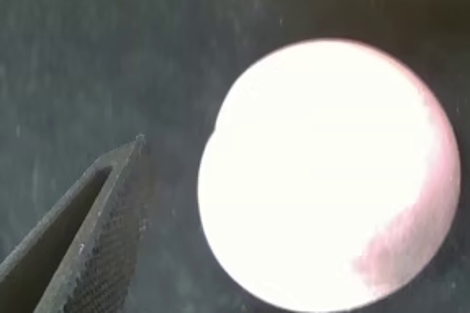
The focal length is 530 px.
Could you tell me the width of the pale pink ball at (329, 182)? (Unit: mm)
61 mm
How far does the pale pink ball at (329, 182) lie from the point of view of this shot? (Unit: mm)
119 mm
